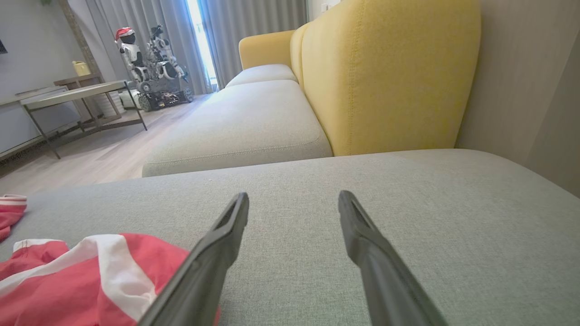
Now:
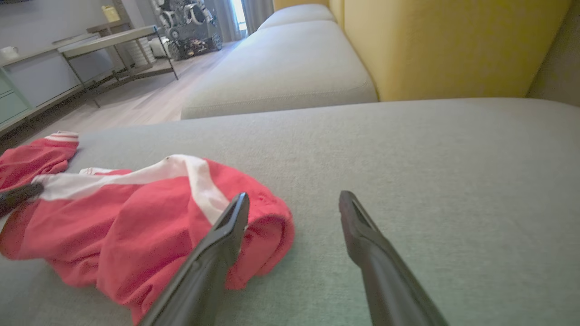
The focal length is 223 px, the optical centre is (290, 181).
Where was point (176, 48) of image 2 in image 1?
[147, 100]
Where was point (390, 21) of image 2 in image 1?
[334, 88]
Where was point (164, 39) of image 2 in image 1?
[134, 91]
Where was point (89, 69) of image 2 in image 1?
[52, 120]
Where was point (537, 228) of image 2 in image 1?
[455, 277]
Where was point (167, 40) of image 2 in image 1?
[138, 93]
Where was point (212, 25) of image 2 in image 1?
[184, 80]
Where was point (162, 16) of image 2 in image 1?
[134, 71]
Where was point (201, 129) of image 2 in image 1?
[157, 189]
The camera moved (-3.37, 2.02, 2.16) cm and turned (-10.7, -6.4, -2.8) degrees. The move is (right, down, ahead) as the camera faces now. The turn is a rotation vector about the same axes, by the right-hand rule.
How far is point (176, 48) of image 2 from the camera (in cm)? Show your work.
Same point in image 1: (147, 100)
Lens distortion: small
Corrected for the turn = (147, 100) rotated by (10.7, 6.4, 2.8) degrees = (174, 49)
Parallax in x = 174 - 176 = -2 px, too small to triangulate
Estimated depth: about 279.2 cm
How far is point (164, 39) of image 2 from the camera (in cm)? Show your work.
Same point in image 1: (134, 91)
Lens distortion: small
Corrected for the turn = (134, 91) rotated by (10.7, 6.4, 2.8) degrees = (161, 39)
Parallax in x = 161 - 164 = -3 px, too small to triangulate
Estimated depth: about 288.7 cm
